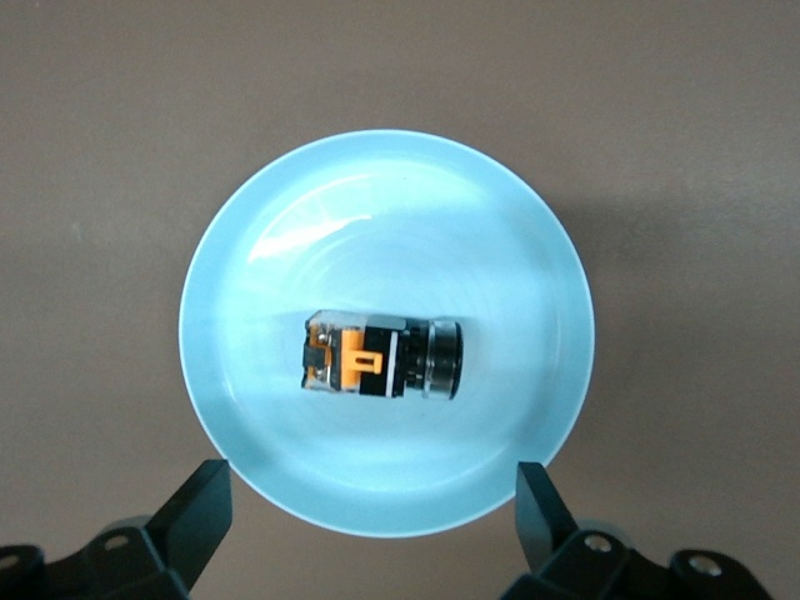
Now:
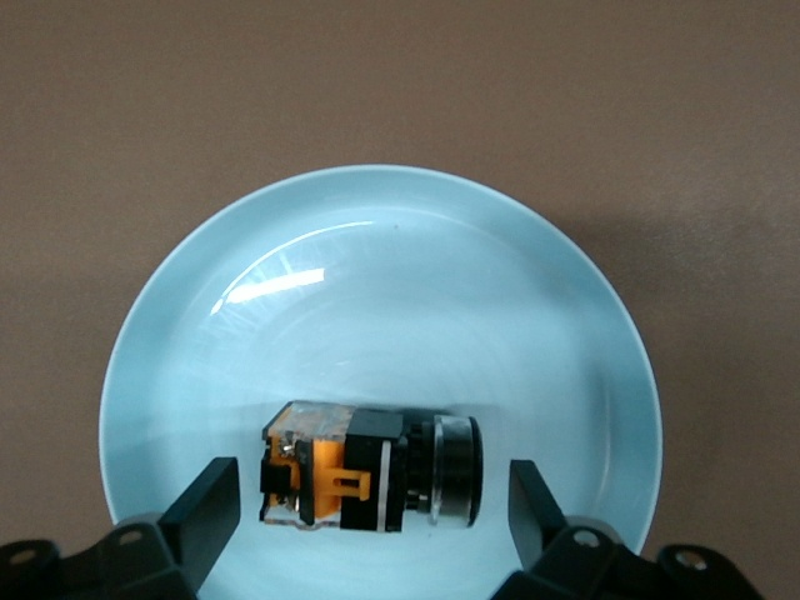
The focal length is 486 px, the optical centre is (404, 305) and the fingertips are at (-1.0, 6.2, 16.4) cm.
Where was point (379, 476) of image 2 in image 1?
[388, 356]
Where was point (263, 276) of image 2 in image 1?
[301, 213]
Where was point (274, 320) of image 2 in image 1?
[309, 247]
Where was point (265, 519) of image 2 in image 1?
[305, 386]
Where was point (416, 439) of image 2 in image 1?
[415, 334]
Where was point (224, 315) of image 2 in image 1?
[270, 243]
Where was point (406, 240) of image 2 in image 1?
[414, 190]
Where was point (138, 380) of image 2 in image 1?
[206, 292]
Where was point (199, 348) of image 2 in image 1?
[251, 267]
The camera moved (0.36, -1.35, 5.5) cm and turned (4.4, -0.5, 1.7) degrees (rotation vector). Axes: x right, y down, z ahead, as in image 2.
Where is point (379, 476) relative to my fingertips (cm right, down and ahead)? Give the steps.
In image 1: (388, 356)
Lens distortion: small
Corrected for the turn = (388, 356) rotated by (-4.4, 0.5, -1.7) degrees = (394, 394)
Disparity in y = 394 - 476 = -82 px
Pixels from centre = 394 - 305 = 89 px
Depth = (focal length * move down - pixels from centre * move ahead) / disparity = (486 * (-1.35) - 89 * 5.5) / (-82) = (-656.1 - 489.5) / (-82) = -1145.6 / (-82) = 14.0 cm
Right of the camera = (x - centre x) * depth / focal length = (379 - 404) * 14.0 / 486 = -0.7 cm
Down from the camera = (y - centre y) * depth / focal length = (476 - 305) * 14.0 / 486 = 4.9 cm
From the fingertips = (right, down, depth) - fingertips = (-0.7, 4.9, 14.0) - (-1.0, 6.2, 16.4) = (0.3, -1.3, -2.4) cm
Between the fingers? maybe
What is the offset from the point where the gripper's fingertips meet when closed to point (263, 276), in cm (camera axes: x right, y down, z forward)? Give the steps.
In image 1: (301, 213)
Lens distortion: small
Corrected for the turn = (301, 213) rotated by (-4.4, 0.5, -1.7) degrees = (304, 254)
Disparity in x = 304 - 263 = 41 px
Pixels from centre = 304 - 404 = -100 px
Depth = (focal length * move right - pixels from centre * move ahead) / disparity = (486 * 0.36 - (-100) * 5.5) / 41 = (174.96 - (-550)) / 41 = 724.96 / 41 = 17.7 cm
Right of the camera = (x - centre x) * depth / focal length = (263 - 404) * 17.7 / 486 = -5.1 cm
Down from the camera = (y - centre y) * depth / focal length = (276 - 305) * 17.7 / 486 = -1.1 cm
From the fingertips = (right, down, depth) - fingertips = (-5.1, -1.1, 17.7) - (-1.0, 6.2, 16.4) = (-4.1, -7.3, 1.3) cm
Between the fingers? no
